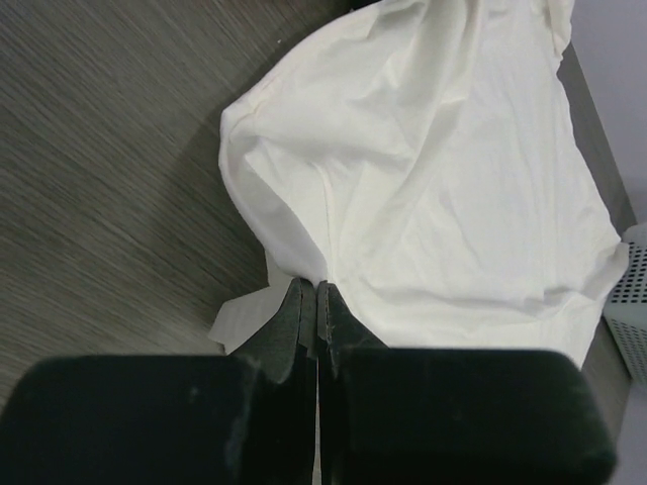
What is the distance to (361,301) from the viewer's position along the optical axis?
12.24 inches

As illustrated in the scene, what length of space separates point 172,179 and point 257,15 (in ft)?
0.406

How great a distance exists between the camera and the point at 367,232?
31.2 cm

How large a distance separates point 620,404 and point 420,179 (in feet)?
2.190

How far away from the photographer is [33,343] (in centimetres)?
19.0

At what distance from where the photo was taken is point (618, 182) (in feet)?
2.173

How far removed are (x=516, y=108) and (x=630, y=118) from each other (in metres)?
0.303

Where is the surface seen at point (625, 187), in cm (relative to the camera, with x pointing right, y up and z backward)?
(53.4, 10.2, -69.7)

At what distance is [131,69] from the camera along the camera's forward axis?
212 mm

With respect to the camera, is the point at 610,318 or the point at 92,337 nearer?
the point at 92,337

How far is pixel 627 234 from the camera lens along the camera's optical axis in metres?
0.693

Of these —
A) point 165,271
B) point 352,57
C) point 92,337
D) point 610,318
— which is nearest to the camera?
point 92,337

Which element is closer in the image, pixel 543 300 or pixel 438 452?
pixel 438 452

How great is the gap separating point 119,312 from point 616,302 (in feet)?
2.327

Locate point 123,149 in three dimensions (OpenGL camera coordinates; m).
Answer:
(-0.107, 0.051, -0.211)

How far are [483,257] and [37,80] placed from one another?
391 mm

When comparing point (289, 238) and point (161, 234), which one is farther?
point (161, 234)

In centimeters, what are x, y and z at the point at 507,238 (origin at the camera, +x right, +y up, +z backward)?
(20.7, 0.6, -44.7)

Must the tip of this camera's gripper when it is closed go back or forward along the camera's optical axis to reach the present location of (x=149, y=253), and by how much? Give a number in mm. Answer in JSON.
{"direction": "forward", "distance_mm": 71}

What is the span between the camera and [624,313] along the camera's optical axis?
616 millimetres

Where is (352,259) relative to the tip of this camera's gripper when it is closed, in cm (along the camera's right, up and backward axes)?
(2.5, 0.7, -15.5)

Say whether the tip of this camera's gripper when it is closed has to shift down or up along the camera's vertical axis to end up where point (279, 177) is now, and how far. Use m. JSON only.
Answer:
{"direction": "up", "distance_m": 0.062}

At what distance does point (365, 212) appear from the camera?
1.012ft

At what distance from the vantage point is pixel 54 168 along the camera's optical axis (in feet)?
0.631

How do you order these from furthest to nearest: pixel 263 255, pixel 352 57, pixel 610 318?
pixel 610 318 > pixel 352 57 > pixel 263 255

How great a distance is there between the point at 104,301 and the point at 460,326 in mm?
312

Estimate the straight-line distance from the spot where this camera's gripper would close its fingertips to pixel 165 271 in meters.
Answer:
0.116
